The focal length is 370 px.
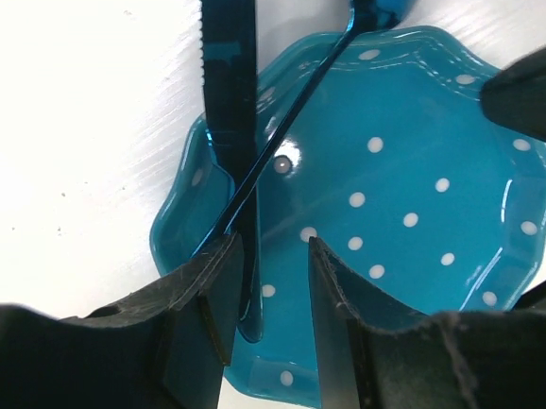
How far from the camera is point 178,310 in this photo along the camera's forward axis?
74 mm

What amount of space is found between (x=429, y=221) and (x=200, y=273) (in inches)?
5.56

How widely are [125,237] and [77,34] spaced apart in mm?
90

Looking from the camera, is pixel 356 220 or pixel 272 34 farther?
pixel 356 220

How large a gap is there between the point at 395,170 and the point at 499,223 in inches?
2.87

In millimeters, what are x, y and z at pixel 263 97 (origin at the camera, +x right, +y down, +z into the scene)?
(-5, -45, 156)

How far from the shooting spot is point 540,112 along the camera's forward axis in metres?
0.079

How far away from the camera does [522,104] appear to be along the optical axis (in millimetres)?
81

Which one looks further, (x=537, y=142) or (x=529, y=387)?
(x=537, y=142)

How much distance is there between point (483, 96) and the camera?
9.2cm

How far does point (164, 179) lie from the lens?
0.569 ft

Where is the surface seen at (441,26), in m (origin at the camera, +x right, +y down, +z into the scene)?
(0.079, -0.084, 0.170)

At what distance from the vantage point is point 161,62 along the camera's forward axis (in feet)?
0.506

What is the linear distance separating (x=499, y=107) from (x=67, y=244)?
0.181m

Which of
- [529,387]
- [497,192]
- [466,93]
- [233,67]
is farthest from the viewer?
[497,192]

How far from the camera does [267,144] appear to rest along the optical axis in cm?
16.4

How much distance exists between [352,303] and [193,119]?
11.7cm

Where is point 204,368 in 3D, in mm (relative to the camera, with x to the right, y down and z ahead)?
(-18, 43, 96)

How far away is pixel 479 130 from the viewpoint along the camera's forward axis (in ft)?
0.588

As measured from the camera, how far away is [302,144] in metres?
0.175

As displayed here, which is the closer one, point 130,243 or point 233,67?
point 233,67

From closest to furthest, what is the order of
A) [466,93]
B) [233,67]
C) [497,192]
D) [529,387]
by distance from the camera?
[529,387]
[233,67]
[466,93]
[497,192]

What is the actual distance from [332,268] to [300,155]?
0.274ft
